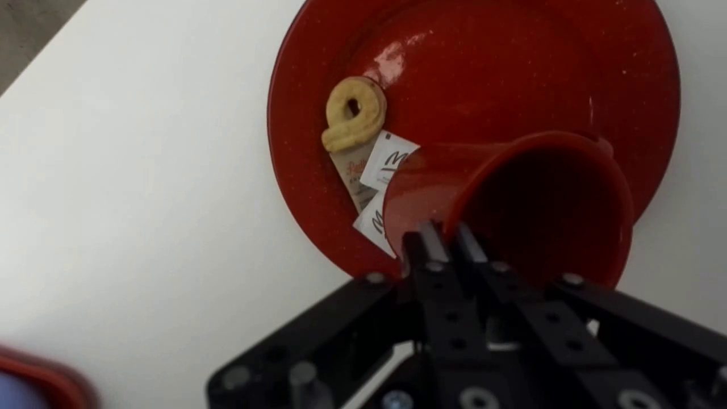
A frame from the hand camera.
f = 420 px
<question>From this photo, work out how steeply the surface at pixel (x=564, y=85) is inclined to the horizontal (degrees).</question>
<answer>Roughly 2 degrees.</answer>
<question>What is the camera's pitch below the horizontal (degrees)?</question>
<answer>Roughly 68 degrees.</answer>
